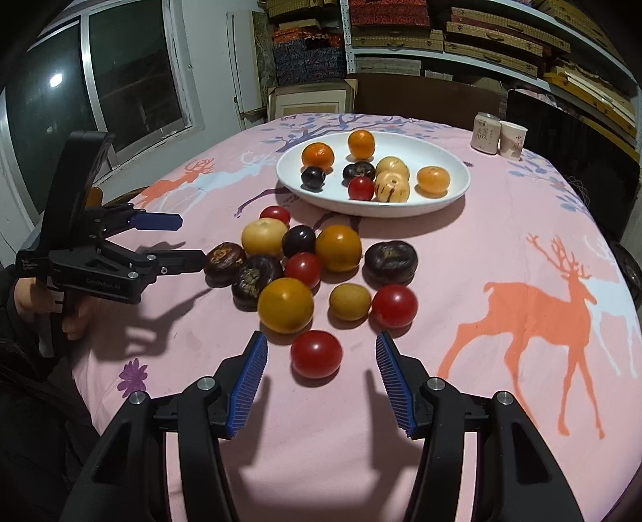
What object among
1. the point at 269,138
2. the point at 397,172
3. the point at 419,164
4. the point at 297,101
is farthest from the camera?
the point at 297,101

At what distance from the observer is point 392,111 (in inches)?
45.72

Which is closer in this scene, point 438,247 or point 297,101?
point 438,247

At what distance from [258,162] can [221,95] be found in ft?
4.324

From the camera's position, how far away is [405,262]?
179mm

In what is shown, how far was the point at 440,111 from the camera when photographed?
102.6 centimetres

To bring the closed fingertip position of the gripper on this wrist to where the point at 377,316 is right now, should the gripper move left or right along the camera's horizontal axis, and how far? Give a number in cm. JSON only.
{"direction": "right", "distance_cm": 3.5}

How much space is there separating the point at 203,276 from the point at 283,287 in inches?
4.24

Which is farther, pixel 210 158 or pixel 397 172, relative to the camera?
pixel 210 158

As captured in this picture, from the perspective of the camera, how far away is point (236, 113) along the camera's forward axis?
1343 mm

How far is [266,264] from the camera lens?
0.629 ft

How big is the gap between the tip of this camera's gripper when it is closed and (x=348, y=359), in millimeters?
34

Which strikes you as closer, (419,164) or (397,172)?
(397,172)

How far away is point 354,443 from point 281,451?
4.1 centimetres

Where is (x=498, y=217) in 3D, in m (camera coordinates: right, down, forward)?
(0.220, -0.071, 0.246)

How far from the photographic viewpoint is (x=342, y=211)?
0.787 feet

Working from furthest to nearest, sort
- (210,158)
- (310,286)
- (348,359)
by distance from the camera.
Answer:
(210,158) > (310,286) > (348,359)

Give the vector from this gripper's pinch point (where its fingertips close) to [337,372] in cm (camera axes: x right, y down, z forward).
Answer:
(0.8, 2.5, 1.8)

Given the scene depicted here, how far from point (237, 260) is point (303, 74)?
1768mm

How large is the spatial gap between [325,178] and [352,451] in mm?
306

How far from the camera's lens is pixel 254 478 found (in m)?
0.098

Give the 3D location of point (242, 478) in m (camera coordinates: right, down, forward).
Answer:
(-0.045, 0.114, 0.097)

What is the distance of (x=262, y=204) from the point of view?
29.9cm

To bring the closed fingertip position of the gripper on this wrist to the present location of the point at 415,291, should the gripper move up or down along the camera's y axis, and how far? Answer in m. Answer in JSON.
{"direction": "up", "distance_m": 0.023}

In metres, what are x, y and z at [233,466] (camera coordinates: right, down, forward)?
(-0.051, 0.110, 0.103)

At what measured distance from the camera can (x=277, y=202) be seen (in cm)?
29.8

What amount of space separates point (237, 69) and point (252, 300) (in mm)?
1750
